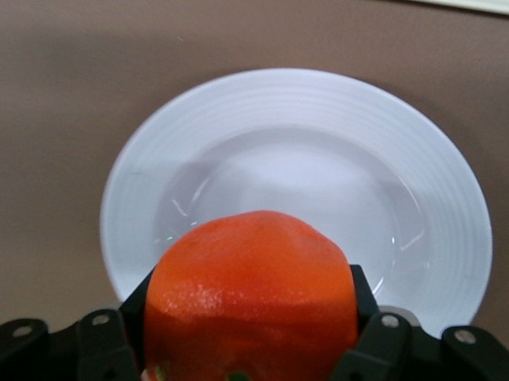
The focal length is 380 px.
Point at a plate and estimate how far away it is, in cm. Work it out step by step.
Pixel: (322, 148)
Endpoints: (110, 172), (487, 215)
Size in pixels = sqrt((487 - 110)^2 + (215 - 172)^2) = 379 px
Physical size ≈ 20.6 cm
Depth = focal length * physical size / size in pixels = 380 * 20.6 / 379 = 20.7 cm
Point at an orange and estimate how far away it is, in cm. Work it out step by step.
Pixel: (250, 299)
Endpoints: (146, 296), (354, 296)
Size in pixels = 354 - 146 = 208 px
Physical size ≈ 6.3 cm
Depth = focal length * physical size / size in pixels = 380 * 6.3 / 208 = 11.5 cm
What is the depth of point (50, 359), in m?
0.10
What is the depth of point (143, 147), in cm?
20.6
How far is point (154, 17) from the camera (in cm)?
21.3
